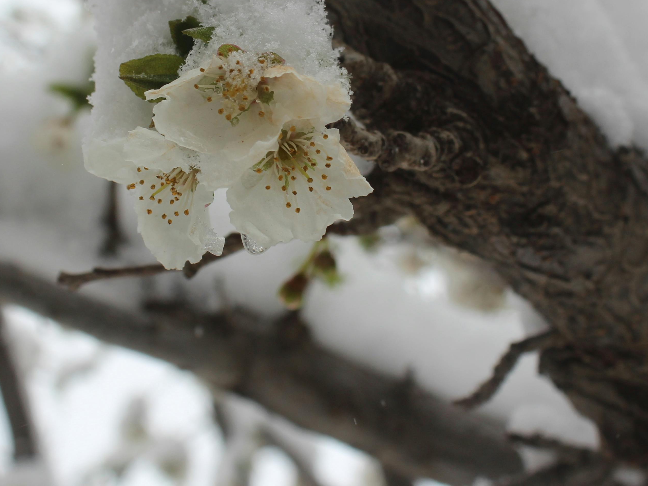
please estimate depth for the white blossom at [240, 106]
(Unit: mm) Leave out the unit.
138
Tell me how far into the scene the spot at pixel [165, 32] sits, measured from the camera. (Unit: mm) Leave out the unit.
147
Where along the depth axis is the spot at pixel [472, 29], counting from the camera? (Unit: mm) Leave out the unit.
192
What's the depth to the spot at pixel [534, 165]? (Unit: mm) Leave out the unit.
195
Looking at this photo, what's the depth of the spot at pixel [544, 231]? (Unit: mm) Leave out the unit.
206
